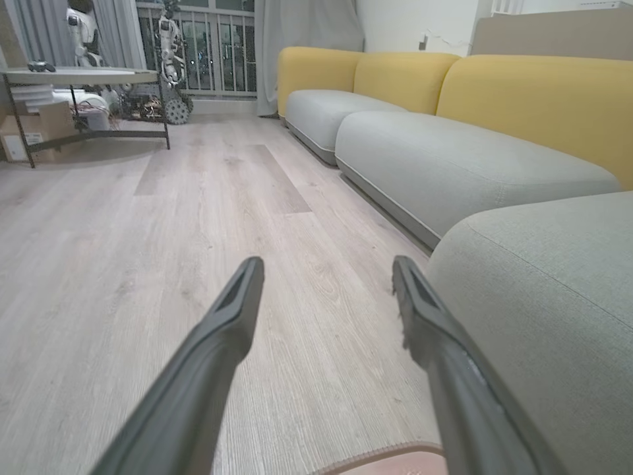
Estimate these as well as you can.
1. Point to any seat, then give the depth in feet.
(609, 316), 1.2 ft
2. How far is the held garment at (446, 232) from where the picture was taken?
I can't tell, because I don't see any held garment.
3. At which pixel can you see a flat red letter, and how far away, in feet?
I can't find the flat red letter in this picture.
